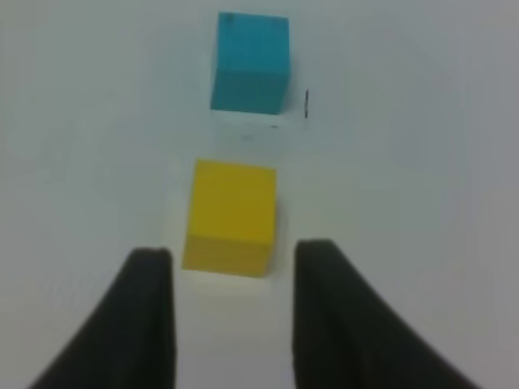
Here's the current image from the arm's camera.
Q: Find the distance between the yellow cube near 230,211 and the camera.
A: Around 35.7cm.
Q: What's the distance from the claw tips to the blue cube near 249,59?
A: Around 29.6cm.
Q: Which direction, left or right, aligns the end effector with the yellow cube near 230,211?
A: Right.
